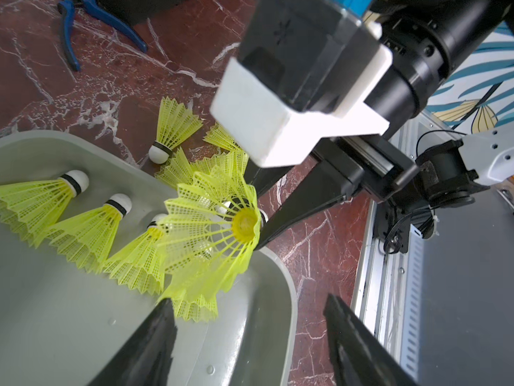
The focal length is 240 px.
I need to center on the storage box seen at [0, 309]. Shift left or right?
Left

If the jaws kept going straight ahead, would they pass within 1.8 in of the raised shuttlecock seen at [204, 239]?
Yes

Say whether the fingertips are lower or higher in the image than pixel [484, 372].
Higher

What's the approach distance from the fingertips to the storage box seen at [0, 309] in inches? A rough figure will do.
About 3 in

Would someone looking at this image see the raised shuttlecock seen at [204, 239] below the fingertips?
No

